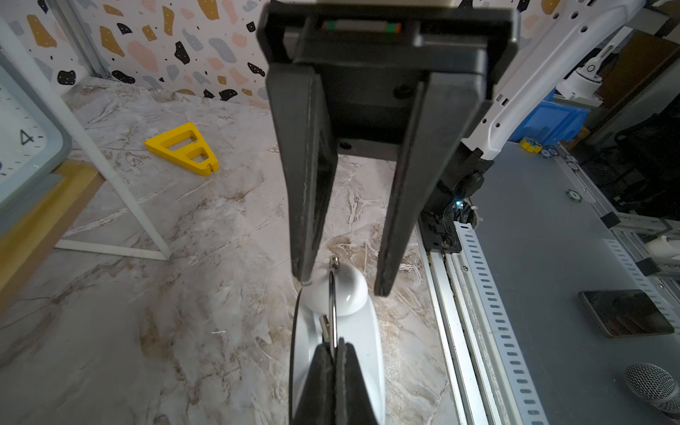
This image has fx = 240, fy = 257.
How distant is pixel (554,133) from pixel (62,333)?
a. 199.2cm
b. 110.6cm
b. 110.6cm
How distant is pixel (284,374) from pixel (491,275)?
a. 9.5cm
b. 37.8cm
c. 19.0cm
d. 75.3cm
b. 37.8cm
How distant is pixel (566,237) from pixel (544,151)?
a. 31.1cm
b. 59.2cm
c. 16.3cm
a. 31.1cm
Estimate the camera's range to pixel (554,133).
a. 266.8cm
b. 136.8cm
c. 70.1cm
c. 70.1cm
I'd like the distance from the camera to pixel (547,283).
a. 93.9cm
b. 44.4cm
b. 44.4cm
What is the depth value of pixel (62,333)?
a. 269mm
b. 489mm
a. 269mm
